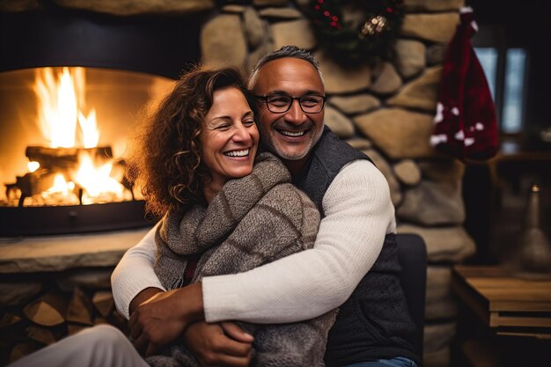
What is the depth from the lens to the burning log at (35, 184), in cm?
188.0
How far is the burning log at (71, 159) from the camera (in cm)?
188.2
